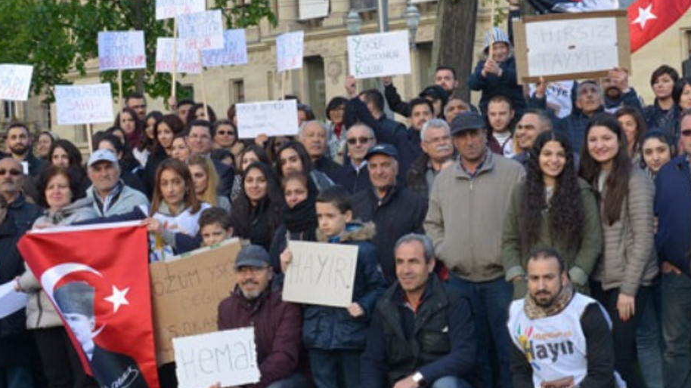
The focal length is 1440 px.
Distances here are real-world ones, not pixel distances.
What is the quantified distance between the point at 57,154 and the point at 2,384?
1.87m

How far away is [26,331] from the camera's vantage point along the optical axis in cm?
1073

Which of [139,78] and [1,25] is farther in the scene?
[1,25]

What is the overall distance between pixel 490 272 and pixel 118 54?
10288 millimetres

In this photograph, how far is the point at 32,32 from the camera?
3294 cm

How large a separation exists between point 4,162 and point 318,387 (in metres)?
3.44

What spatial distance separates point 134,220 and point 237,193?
1411mm

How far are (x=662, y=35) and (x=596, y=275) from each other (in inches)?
1383

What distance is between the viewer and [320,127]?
38.6ft

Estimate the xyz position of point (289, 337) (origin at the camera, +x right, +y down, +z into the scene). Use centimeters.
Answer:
(-37, 94, 940)

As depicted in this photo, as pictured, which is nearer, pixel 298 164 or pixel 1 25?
pixel 298 164

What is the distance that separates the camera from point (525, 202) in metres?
9.11

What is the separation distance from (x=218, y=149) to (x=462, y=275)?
4078 mm

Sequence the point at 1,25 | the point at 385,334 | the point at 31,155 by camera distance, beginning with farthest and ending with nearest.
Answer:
the point at 1,25, the point at 31,155, the point at 385,334

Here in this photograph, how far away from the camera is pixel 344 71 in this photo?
56.0 m

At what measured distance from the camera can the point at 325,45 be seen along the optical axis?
5746cm

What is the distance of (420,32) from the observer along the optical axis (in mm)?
53397

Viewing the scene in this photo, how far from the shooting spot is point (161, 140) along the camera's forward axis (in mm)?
13314

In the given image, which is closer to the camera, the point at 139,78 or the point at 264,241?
the point at 264,241

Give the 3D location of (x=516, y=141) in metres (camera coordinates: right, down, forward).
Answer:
(1.23, -0.38, 10.38)

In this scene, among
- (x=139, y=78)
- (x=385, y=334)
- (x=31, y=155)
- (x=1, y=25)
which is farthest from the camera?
(x=1, y=25)

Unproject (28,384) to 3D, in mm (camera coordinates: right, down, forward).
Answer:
(-2409, 1451, 10863)

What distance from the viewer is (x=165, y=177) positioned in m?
10.1
